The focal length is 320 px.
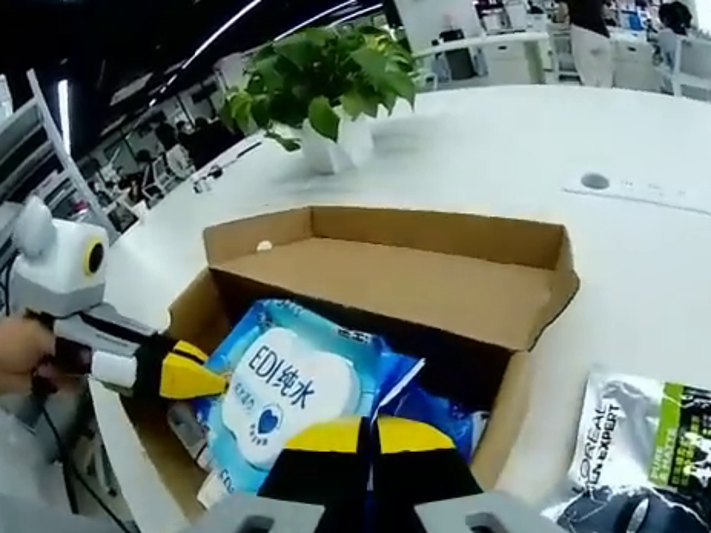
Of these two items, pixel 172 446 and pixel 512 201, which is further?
pixel 512 201

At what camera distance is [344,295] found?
0.205 meters

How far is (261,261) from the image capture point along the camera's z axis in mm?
307

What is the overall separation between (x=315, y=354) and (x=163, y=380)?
0.111 meters

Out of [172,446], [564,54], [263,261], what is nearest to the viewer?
[172,446]

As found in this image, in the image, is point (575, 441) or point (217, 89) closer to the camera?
point (575, 441)

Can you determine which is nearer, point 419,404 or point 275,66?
point 419,404

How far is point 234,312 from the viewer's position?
0.321 m

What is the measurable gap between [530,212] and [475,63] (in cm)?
490.6

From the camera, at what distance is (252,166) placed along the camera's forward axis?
38.28 inches

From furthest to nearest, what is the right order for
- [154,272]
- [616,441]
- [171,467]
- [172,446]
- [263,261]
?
[154,272]
[263,261]
[172,446]
[171,467]
[616,441]

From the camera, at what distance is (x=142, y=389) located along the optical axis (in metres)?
0.164

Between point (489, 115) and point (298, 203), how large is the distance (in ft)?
1.457

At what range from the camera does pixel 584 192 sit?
0.314 m

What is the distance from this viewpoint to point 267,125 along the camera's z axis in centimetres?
52.5

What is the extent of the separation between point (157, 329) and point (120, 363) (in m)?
0.335

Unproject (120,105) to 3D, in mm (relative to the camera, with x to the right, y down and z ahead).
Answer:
(-4551, -3119, 4434)

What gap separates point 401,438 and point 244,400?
10.8cm

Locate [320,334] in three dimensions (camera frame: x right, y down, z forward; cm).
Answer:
(-1.9, 3.6, 17.1)

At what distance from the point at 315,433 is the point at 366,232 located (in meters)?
0.278

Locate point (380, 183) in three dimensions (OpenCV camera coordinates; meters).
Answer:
(0.039, -0.135, 0.514)

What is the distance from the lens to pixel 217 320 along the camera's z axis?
0.314m

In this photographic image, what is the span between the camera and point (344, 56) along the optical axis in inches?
18.21
